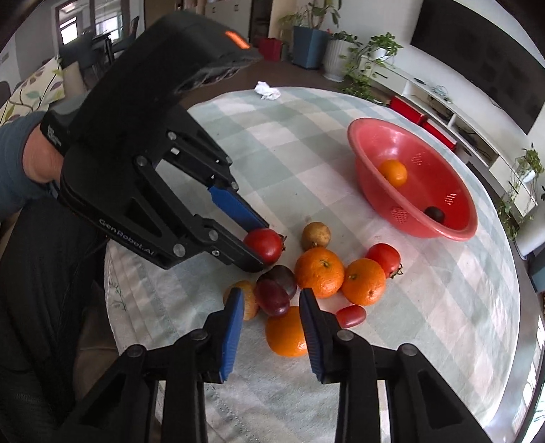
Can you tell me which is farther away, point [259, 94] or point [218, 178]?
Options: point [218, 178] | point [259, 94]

point [259, 94]

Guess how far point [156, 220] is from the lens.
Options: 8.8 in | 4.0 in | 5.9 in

4.0 in

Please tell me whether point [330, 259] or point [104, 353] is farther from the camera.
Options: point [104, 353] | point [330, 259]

point [104, 353]

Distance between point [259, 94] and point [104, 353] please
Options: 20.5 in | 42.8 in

20.5 in

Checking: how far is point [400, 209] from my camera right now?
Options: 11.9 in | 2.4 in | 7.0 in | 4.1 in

7.0 in

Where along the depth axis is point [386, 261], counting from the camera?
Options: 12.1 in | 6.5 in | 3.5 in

6.5 in

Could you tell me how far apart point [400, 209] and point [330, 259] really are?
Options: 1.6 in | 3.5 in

3.5 in

